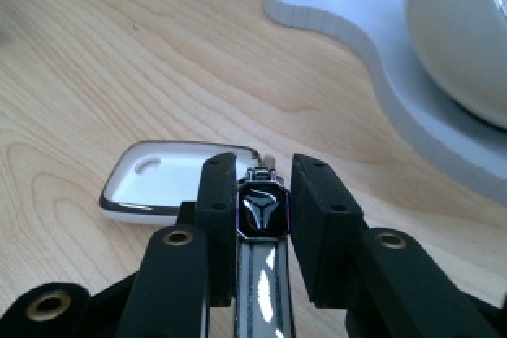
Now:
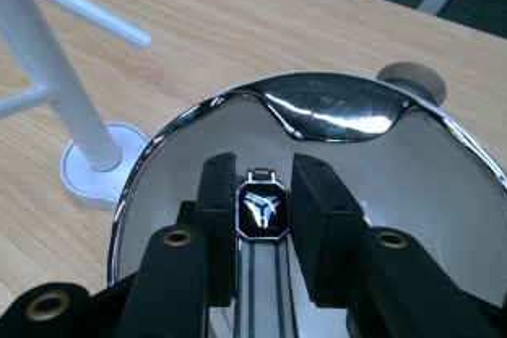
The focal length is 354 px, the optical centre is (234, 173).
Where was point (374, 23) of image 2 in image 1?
out of view
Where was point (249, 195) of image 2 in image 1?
moved
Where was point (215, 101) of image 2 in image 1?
out of view
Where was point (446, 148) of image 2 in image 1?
out of view
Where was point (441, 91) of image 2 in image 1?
out of view
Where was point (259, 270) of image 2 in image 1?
moved
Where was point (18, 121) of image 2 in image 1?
out of view
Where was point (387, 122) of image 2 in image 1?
out of view
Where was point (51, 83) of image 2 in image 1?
out of view
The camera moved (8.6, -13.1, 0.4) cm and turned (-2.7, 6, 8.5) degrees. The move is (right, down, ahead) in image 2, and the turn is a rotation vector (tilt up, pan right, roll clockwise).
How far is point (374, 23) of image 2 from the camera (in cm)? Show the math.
In image 1: out of view, so can't triangulate
Depth by eye ≈ 29.5 cm
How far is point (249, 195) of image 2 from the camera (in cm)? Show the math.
In image 1: it moved, so can't triangulate
Depth by eye ≈ 10.3 cm
